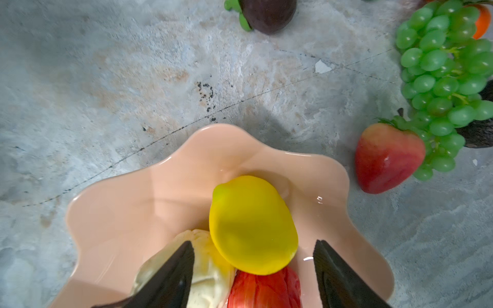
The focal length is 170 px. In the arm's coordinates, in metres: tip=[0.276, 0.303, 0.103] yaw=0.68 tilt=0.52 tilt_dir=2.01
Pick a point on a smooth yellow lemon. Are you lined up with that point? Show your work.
Smooth yellow lemon: at (252, 226)
Going straight down, the gripper lands at: (247, 233)
Offset right in the image ≈ 0.004 m
Offset up in the image ≈ 0.005 m
Image right, in the arm's axes = (cos(yaw), sin(yaw)) = (cos(0.68), sin(0.68)) = (0.778, 0.629)
Image up, in the arm's axes = (-sin(yaw), cos(yaw)) = (-0.629, 0.778)
Move = offset right × image right + offset up × image up = 0.004 × (0.778, 0.629) + 0.005 × (-0.629, 0.778) = (0.000, 0.006) m
Goal = tip + move = (0.276, 0.303) + (0.000, 0.006) = (0.276, 0.309) m
Distance to move = √(0.000² + 0.006²) = 0.006 m
Lined up (within 0.02 m)? 0.006 < 0.02, so yes
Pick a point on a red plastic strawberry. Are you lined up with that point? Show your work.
Red plastic strawberry: at (386, 157)
Going straight down, the gripper lands at: (247, 233)
Offset right in the image ≈ 0.139 m
Offset up in the image ≈ 0.047 m
Image right, in the arm's axes = (cos(yaw), sin(yaw)) = (cos(0.68), sin(0.68)) = (0.778, 0.629)
Image up, in the arm's axes = (-sin(yaw), cos(yaw)) = (-0.629, 0.778)
Move = offset right × image right + offset up × image up = 0.139 × (0.778, 0.629) + 0.047 × (-0.629, 0.778) = (0.079, 0.124) m
Goal = tip + move = (0.276, 0.303) + (0.079, 0.124) = (0.355, 0.427) m
Distance to move = √(0.079² + 0.124²) = 0.147 m
Lined up (within 0.02 m)? 0.147 ≥ 0.02, so no
